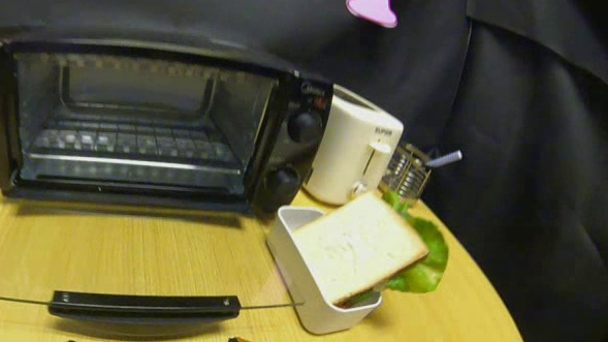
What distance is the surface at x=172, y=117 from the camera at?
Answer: 43.8cm
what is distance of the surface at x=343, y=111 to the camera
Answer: 41.5cm
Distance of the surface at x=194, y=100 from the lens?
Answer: 47.3cm
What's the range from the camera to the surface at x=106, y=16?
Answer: 50.0cm
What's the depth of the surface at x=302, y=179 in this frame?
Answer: 36.4cm
